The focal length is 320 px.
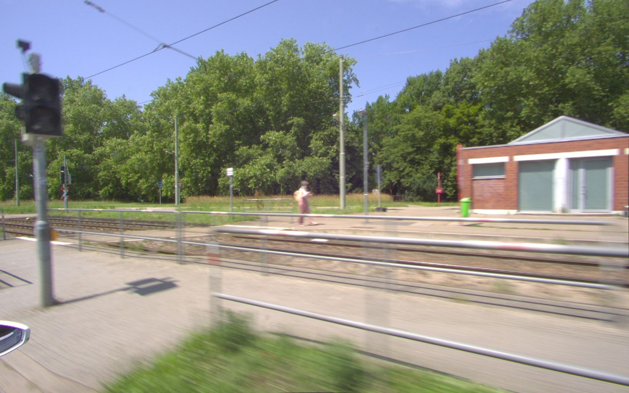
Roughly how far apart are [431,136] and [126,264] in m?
42.4

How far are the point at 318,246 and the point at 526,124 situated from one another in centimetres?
3590

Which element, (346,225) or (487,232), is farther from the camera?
(346,225)

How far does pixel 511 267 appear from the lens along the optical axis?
627cm

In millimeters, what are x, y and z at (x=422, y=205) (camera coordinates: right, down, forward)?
(11387, 307, 33924)

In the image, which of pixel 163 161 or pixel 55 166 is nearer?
pixel 163 161

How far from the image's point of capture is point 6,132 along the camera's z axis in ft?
211

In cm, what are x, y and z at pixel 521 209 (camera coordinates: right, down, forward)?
(1003, 33, 1566)

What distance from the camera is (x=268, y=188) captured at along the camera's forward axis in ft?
138

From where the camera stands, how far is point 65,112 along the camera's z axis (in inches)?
166

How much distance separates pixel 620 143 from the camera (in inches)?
533

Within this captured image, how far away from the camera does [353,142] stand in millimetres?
44358

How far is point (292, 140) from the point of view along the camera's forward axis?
4378cm

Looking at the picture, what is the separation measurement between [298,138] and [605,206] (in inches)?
1438

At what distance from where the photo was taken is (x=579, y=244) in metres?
7.83

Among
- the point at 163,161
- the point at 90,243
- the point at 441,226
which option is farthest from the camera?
the point at 163,161

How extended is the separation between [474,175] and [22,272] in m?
17.7

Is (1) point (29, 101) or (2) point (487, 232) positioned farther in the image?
(2) point (487, 232)

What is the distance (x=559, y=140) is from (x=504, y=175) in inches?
103

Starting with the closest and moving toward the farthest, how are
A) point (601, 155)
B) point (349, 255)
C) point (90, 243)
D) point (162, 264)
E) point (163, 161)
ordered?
point (162, 264) → point (349, 255) → point (90, 243) → point (601, 155) → point (163, 161)

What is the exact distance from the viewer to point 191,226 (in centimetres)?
1433

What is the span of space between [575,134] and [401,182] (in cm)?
2945

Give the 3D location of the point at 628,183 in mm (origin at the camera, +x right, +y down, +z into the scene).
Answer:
(13095, -765, 13451)
